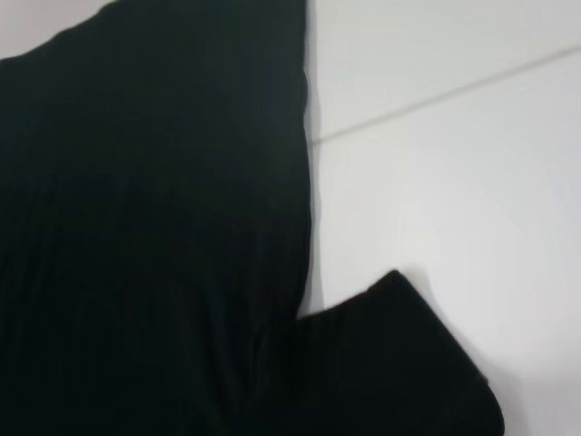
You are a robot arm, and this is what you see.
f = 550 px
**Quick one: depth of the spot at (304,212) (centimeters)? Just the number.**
32.7

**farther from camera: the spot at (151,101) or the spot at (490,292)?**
spot at (151,101)

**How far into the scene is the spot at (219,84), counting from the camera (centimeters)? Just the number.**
43.8

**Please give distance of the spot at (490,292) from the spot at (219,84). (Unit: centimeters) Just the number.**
27.7

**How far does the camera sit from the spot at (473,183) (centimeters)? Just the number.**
28.8

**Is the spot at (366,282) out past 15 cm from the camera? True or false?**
true

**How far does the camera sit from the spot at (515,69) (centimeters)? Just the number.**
31.4

